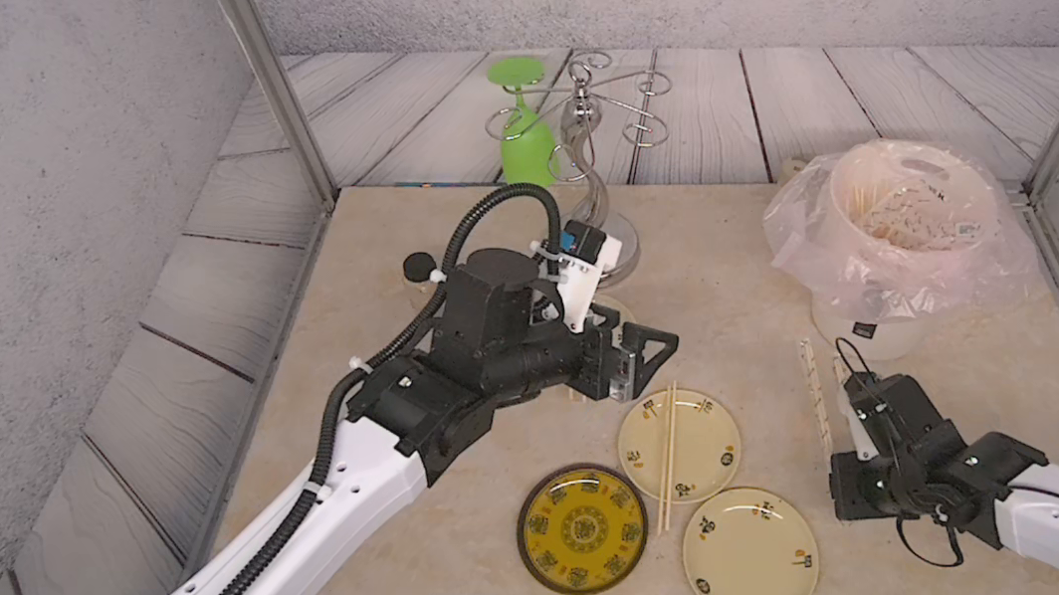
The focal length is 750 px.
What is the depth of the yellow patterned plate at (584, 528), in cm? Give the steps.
Endpoints: (584, 463), (584, 594)
Physical span ≈ 14.5 cm
Apparent span = 594 − 463 = 131 px
Distance from the camera = focal length × physical span / apparent span = 750 × 14.5 / 131 = 83.0 cm
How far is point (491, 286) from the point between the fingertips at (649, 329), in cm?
22.5
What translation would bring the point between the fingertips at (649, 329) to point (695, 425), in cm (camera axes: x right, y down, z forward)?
6.0, 14.4, 21.2
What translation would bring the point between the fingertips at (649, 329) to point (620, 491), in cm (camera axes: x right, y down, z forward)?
-3.3, 21.1, 16.4
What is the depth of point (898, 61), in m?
1.10
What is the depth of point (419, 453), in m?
0.50
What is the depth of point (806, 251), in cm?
88.8
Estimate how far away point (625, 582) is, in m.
0.83
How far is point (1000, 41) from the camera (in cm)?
107.5
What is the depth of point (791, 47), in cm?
107.8
